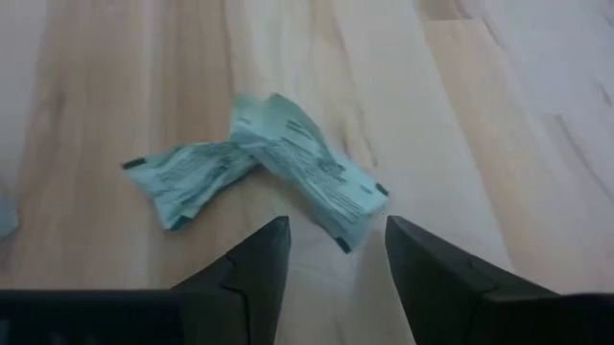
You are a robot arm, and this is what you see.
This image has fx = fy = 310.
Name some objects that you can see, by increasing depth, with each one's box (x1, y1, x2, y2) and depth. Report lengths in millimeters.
1. light green paper packet: [229, 94, 388, 252]; 105 mm
2. light green paper packet: [123, 142, 257, 231]; 107 mm

